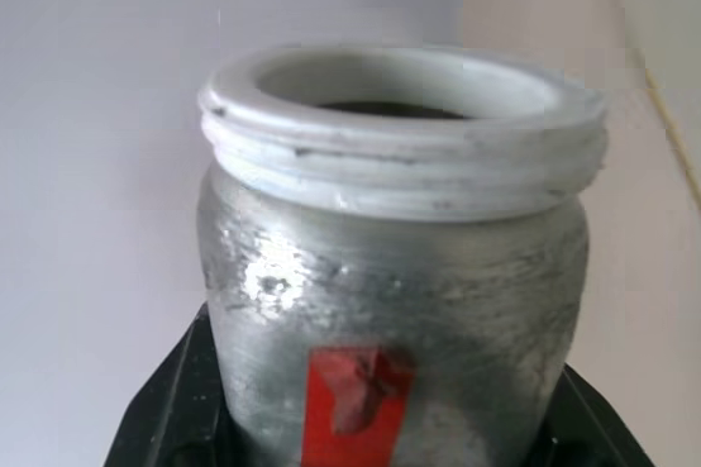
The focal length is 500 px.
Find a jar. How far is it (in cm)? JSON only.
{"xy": [396, 284], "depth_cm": 5.2}
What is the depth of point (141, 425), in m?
0.062
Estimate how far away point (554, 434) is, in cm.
6.1
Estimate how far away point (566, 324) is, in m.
0.059
